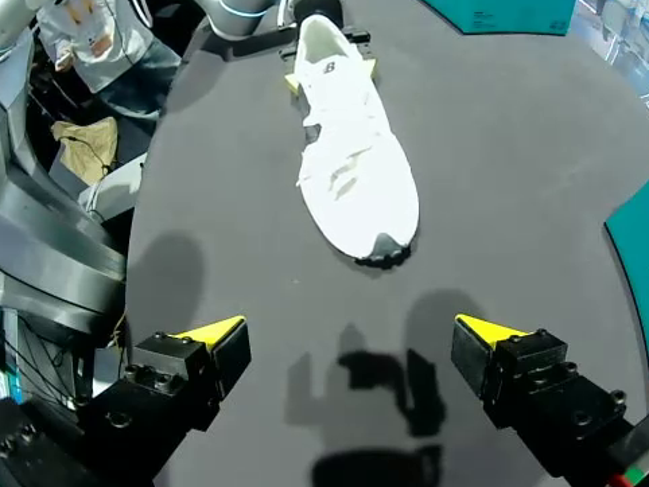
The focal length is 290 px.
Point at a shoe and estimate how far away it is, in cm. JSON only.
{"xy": [358, 189], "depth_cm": 23.8}
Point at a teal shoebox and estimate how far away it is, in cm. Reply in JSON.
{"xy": [484, 3], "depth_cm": 36.2}
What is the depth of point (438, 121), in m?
0.33
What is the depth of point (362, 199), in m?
0.23
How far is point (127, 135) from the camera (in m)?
1.50
